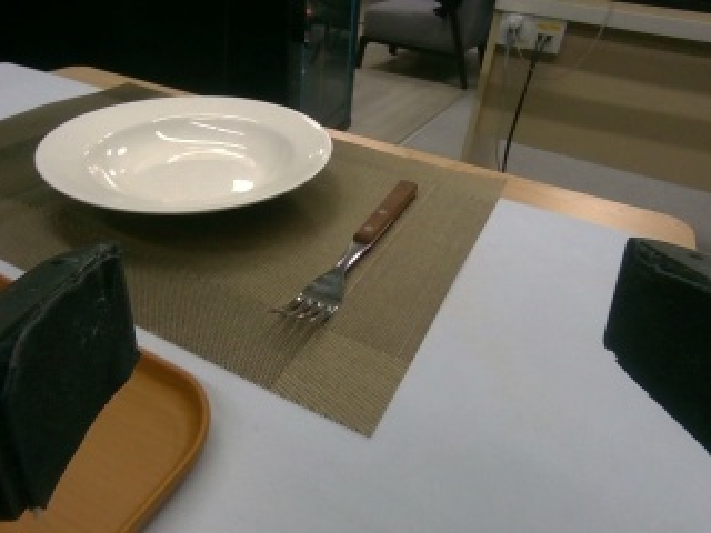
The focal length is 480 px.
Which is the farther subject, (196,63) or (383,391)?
(196,63)

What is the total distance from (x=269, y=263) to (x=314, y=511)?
0.532 ft

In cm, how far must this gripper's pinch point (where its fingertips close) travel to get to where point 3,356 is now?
7.5

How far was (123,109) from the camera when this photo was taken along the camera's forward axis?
40.8cm

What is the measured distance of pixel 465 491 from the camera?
0.193 metres

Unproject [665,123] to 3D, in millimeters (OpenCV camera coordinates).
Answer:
(822, -381, 1310)

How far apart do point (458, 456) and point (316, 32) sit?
1800mm

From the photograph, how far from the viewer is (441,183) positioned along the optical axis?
0.425m

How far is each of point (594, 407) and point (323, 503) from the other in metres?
0.138

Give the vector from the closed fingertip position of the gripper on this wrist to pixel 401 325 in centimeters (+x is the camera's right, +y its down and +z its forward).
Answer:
(2.1, 2.6, 15.7)

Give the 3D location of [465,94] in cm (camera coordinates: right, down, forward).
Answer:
(70.6, -111.3, 314.4)

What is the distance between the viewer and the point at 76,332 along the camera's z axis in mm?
66

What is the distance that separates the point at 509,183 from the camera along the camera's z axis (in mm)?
464

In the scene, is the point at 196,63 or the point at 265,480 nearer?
the point at 265,480

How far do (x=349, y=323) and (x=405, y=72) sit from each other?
3592mm

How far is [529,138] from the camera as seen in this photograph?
58.00 inches

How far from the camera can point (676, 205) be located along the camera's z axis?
2.067m

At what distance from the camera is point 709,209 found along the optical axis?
2.056 metres

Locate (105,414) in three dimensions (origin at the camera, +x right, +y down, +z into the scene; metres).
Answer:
(-0.106, 0.063, 0.200)

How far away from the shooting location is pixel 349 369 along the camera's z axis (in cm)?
24.0

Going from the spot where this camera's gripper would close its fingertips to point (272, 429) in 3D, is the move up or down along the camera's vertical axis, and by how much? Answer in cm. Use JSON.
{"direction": "down", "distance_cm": 6.4}

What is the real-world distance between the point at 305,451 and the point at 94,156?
0.949 ft

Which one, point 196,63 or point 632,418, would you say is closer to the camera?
point 632,418

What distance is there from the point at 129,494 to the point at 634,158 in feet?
5.037

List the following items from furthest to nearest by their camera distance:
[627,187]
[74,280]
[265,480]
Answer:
1. [627,187]
2. [265,480]
3. [74,280]

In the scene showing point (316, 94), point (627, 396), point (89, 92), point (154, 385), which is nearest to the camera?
point (154, 385)

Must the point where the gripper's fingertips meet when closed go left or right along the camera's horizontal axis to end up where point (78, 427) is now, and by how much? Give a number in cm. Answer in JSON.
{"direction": "left", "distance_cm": 4.3}
